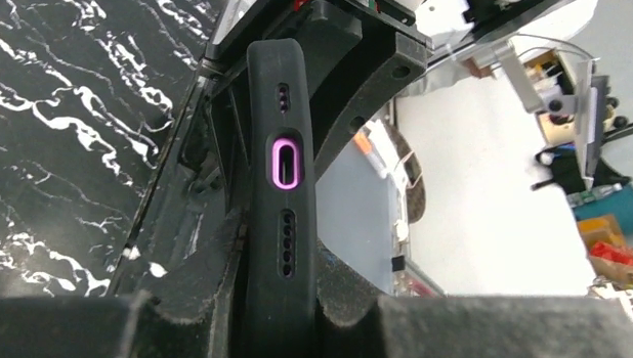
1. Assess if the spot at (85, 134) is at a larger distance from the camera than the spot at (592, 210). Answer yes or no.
No.
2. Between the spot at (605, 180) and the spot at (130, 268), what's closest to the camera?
The spot at (130, 268).
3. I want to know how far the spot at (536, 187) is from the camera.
Approx. 232 cm.
